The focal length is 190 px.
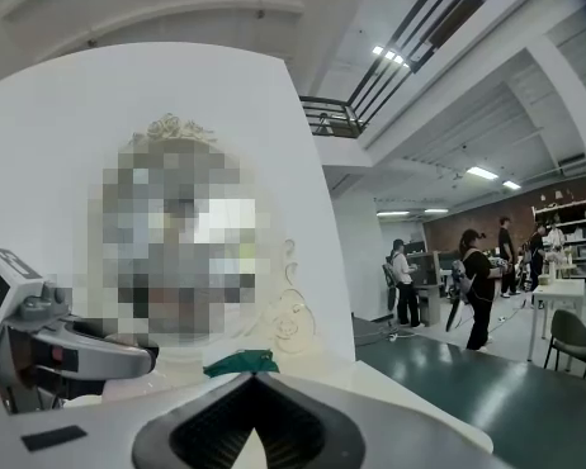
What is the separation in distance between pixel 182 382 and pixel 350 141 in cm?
301.4

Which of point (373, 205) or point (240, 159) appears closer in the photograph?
point (240, 159)

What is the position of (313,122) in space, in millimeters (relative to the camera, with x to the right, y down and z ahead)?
(337, -1641, 2740)

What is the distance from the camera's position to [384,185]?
145.44 inches

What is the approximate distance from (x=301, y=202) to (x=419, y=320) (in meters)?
3.61

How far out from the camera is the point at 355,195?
3991 mm

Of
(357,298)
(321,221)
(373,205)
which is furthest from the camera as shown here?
(373,205)

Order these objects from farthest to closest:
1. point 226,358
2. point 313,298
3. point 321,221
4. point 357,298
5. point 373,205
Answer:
point 373,205 > point 357,298 > point 321,221 > point 313,298 > point 226,358

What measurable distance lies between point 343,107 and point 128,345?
12.095 ft

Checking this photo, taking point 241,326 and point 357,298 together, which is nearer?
point 241,326

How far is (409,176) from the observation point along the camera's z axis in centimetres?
325.3

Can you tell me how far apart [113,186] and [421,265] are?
3.99 metres

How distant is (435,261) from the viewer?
2.94 meters

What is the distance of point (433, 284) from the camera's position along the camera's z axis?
9.636ft

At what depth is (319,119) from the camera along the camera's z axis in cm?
278.9

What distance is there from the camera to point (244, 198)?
495 millimetres

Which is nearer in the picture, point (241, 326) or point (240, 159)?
point (241, 326)

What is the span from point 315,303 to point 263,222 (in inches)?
10.06

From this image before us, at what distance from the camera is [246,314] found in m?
0.42

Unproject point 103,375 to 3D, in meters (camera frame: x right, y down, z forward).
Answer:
(-0.137, 0.099, 0.073)

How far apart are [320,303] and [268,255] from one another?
0.643 ft

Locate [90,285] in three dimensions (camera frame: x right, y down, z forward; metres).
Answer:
(-0.514, 0.107, 0.315)

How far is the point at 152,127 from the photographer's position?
1.466 feet
